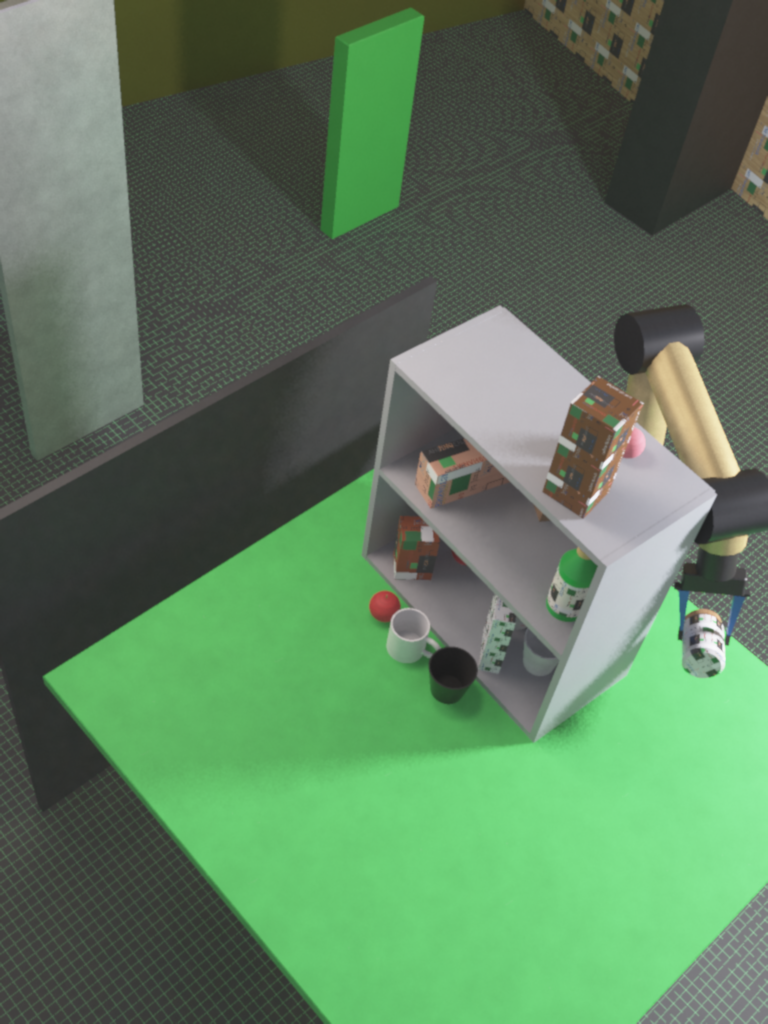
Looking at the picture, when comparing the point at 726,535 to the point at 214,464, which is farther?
the point at 214,464

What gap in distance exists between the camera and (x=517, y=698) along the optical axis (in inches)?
87.97

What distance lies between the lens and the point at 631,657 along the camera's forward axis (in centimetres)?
223.6

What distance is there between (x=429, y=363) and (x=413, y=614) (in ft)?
1.675

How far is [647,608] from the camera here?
2.076 meters

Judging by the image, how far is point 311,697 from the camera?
7.243 feet

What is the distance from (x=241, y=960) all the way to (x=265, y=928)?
833mm

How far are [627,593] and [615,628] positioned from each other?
0.376ft

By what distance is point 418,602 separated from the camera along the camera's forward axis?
2345 mm

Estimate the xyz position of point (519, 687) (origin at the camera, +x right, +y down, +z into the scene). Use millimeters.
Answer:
(250, 324, 2250)

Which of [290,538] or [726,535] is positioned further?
[290,538]

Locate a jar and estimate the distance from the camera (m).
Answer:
(703, 644), 2.101 m

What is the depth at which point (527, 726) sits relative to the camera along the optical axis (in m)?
2.200

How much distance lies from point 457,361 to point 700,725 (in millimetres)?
829

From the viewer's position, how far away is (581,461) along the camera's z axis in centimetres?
175.5

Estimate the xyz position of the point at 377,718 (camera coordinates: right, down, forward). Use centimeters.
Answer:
(-1.2, 37.2, 219.5)

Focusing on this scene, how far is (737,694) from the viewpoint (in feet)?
7.564

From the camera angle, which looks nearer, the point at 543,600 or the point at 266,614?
the point at 543,600

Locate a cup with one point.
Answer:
[451,674]
